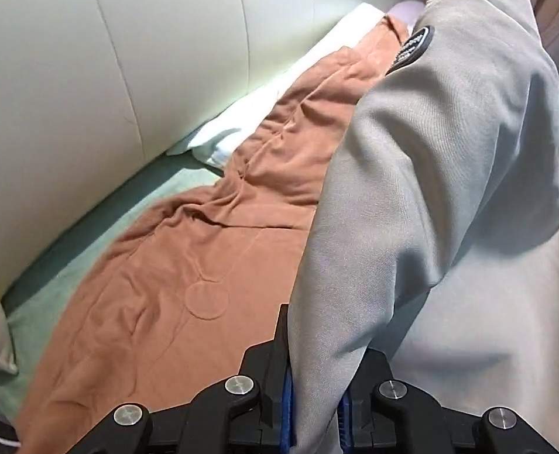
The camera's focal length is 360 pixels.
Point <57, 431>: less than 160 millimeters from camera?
Nope
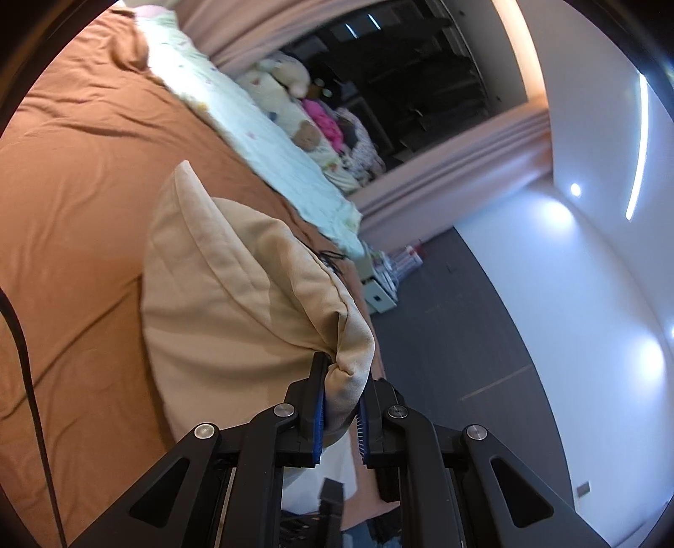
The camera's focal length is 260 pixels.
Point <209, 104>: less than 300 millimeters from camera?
Nope
